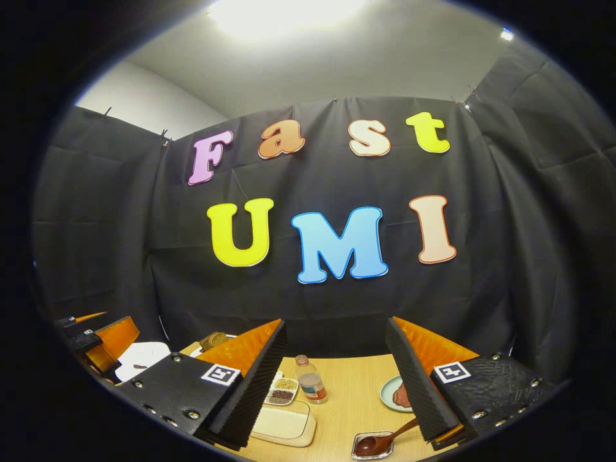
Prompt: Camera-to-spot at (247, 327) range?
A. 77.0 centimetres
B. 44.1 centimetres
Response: A

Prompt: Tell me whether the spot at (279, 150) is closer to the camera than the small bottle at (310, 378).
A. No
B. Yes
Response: A

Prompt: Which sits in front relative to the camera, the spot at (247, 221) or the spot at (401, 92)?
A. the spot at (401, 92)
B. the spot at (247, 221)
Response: B

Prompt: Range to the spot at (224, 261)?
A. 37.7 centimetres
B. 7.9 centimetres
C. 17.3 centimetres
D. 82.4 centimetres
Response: D

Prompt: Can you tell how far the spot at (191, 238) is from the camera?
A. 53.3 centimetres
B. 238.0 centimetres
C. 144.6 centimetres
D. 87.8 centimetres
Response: D

